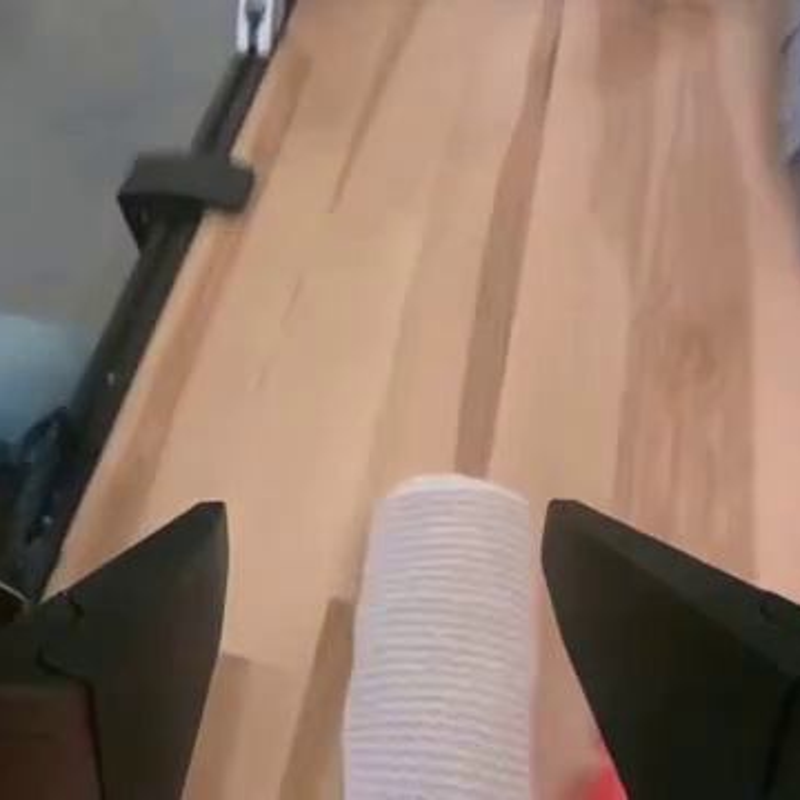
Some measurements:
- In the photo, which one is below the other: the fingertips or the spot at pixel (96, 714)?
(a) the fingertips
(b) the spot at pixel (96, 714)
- (b)
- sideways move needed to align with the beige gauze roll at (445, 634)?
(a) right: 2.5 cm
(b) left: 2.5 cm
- (a)
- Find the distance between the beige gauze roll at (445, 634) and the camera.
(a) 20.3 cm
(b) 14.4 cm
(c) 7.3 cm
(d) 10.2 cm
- (a)
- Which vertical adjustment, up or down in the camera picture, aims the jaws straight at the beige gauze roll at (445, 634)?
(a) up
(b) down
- (b)
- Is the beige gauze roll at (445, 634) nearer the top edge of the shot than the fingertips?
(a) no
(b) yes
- (a)
